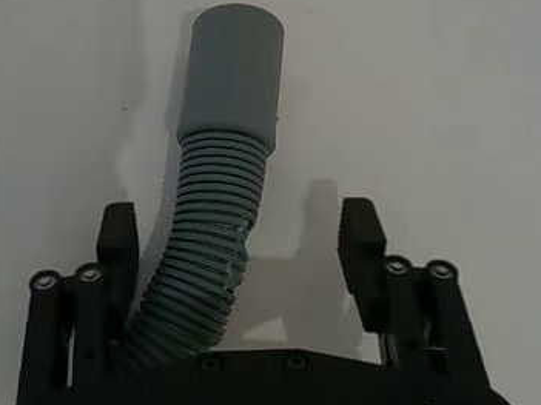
- Am I right that pixel (270, 361) is closer to the camera than pixel (43, 88), or not? Return JSON.
- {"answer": true}
- please estimate depth for pixel (302, 213)
Use inches. A rough figure will do. Return JSON.
- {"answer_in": 8}
- How do pixel (490, 247) and pixel (225, 39) compare, which is closer to the camera? Return JSON.
- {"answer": "pixel (225, 39)"}
- Let me check the distance from pixel (490, 247) to pixel (128, 200). Use inches. A rough figure will do. Return JSON.
- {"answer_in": 4}
- Based on this photo, what's the distance between pixel (270, 361) and pixel (302, 213) in inches? A rough figure will do. Return JSON.
- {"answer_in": 3}
- Estimate how far from the lens pixel (128, 200) is. Use inches. A rough figure will do. Return JSON.
- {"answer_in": 7}
- Not the pixel distance, the real one: how far is pixel (225, 39) from pixel (13, 199) in inches? A rough figure will do. Return JSON.
- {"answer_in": 3}
